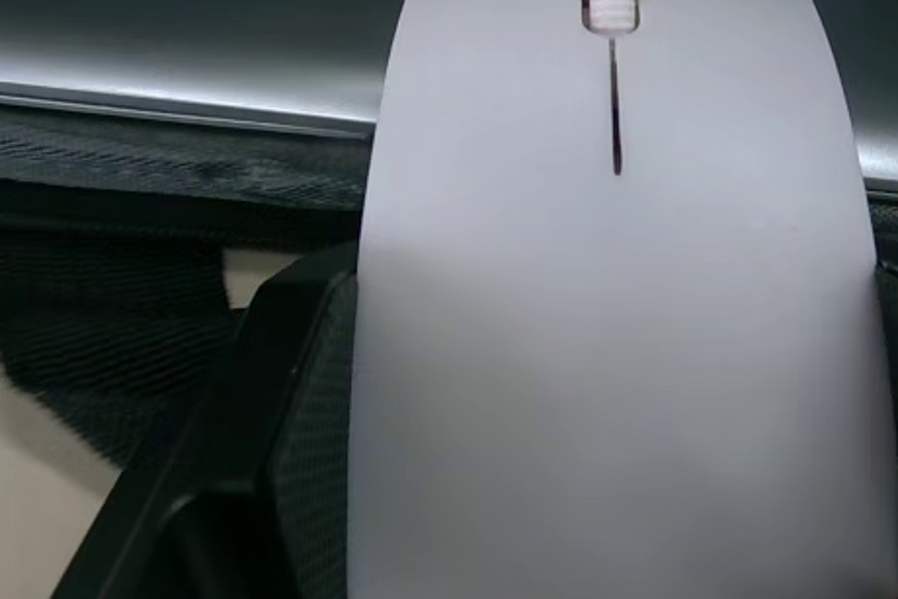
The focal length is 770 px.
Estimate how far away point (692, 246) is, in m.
0.077
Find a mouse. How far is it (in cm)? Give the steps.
Location: (621, 436)
Endpoints: (358, 281), (875, 281)
Size in the image = 875 − 358 = 517 px
True size ≈ 5.2 cm
Depth = focal length × true size ÷ size in the image = 770 × 5.2 ÷ 517 = 7.7 cm
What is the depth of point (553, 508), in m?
0.070
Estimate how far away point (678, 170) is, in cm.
8.1
